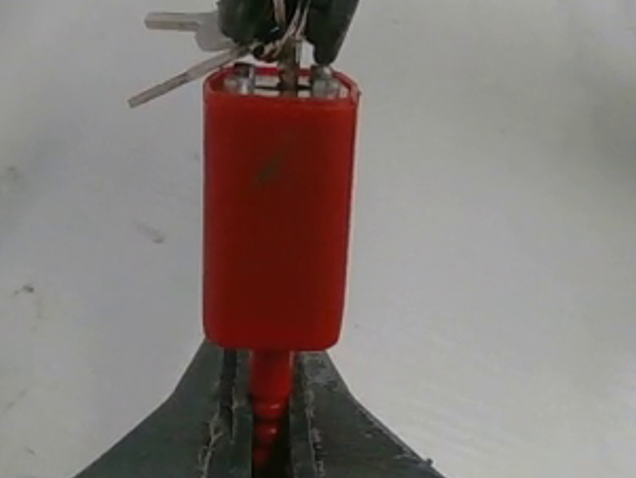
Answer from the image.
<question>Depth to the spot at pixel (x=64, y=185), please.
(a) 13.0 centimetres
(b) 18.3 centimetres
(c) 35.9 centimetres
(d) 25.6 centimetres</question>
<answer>(d)</answer>
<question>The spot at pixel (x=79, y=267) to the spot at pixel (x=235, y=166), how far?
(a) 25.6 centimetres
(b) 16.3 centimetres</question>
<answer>(b)</answer>
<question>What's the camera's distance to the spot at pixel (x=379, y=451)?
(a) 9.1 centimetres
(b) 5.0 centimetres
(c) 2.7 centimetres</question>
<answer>(a)</answer>
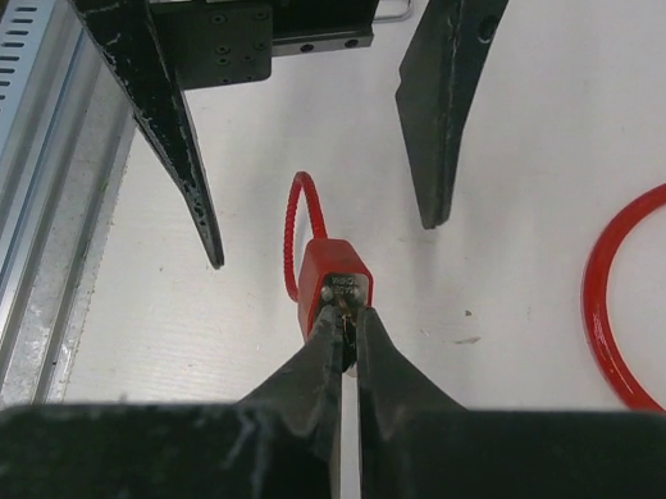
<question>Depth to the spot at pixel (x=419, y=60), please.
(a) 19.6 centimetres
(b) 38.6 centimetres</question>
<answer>(a)</answer>
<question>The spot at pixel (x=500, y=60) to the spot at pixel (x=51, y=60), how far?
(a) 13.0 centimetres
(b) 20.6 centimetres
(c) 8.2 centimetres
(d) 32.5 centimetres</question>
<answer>(d)</answer>
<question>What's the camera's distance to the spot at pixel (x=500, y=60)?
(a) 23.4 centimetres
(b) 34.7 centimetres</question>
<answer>(b)</answer>
